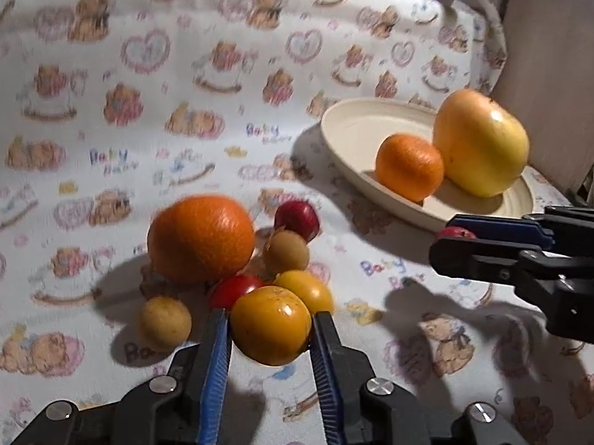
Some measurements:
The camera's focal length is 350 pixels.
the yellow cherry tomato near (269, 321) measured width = 3 cm
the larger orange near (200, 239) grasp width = 5 cm
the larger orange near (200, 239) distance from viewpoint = 14 cm
